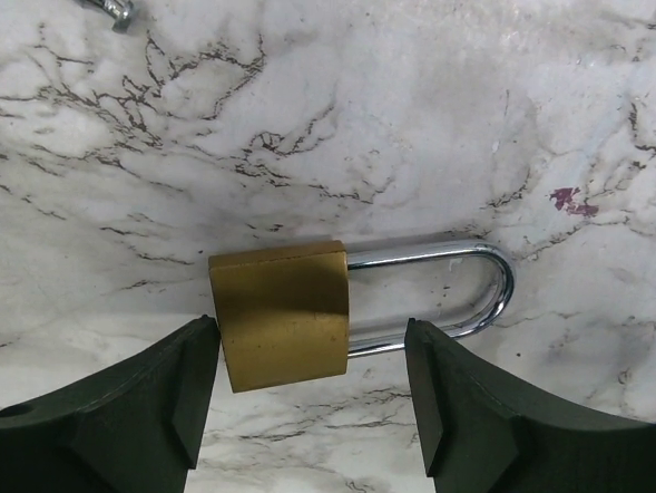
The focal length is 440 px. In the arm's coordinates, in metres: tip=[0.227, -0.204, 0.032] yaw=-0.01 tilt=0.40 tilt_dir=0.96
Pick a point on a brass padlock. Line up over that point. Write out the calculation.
Brass padlock: at (281, 301)
Going straight down, the gripper lands at: (309, 320)
Gap right in the picture: about -0.009 m
Gap up in the picture: about 0.009 m
Picture right, in the arm's axes = (cos(yaw), sin(yaw)) = (cos(-0.01), sin(-0.01)) = (1.000, -0.010)
Picture up, in the arm's axes = (-sin(yaw), cos(yaw)) = (0.010, 1.000)
Move = gap right * picture right + gap up * picture up = -0.009 * (1.000, -0.010) + 0.009 * (0.010, 1.000) = (-0.009, 0.009) m
Goal = tip + move = (0.227, -0.204) + (-0.009, 0.009) = (0.218, -0.195) m
Distance to move = sqrt((-0.009)^2 + 0.009^2) = 0.013 m
Lined up before moving (within 0.02 m)? 0.013 < 0.02, so yes
